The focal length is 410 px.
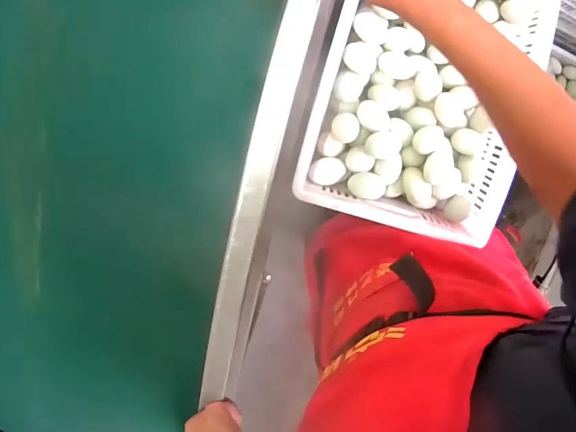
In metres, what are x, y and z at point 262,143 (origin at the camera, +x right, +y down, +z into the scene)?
(-0.031, -0.087, 0.492)

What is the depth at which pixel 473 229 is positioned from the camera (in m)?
0.61

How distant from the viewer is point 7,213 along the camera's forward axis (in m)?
0.57

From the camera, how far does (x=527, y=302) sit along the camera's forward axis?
41.0 cm

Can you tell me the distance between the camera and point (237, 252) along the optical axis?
534 mm

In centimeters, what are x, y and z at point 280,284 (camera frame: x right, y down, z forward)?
(-2.9, 26.0, 155.1)

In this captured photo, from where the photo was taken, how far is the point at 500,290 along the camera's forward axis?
430mm

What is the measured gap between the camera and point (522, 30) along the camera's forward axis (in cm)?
58.0

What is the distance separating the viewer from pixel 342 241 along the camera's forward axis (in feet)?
2.22

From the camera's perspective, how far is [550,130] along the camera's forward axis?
0.30 metres

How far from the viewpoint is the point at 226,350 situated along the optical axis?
58.6 cm
